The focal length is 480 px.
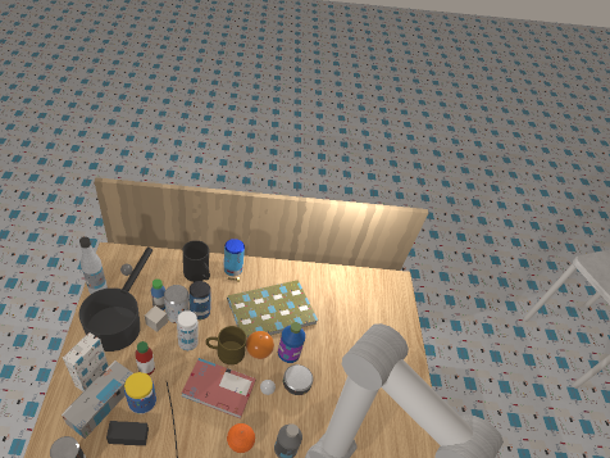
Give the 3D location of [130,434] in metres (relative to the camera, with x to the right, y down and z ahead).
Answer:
(-0.448, 0.527, 1.146)

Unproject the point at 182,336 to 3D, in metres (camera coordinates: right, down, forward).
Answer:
(-0.353, 0.312, 1.336)

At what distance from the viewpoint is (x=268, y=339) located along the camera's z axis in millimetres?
1387

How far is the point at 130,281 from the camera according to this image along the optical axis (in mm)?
1417

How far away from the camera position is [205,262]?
5.046 ft

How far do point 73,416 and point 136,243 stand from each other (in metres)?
0.779

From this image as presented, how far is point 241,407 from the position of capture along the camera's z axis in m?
1.277

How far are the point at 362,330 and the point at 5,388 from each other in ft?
4.992

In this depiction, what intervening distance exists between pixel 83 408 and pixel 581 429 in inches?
82.80

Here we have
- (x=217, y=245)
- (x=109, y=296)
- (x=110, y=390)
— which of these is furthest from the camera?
(x=217, y=245)

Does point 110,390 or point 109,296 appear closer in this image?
point 110,390

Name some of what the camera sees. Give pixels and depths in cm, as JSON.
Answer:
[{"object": "bottle", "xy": [291, 343], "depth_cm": 135.3}, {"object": "jar", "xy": [140, 393], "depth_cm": 116.7}, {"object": "can", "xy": [200, 299], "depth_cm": 140.0}]

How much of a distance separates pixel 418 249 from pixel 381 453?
1.697 m

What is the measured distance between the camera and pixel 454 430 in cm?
82.1

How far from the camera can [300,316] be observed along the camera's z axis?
5.015 feet

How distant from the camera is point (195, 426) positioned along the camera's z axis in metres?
1.233

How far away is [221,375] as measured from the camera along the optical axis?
4.378 ft

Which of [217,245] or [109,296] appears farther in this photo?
[217,245]
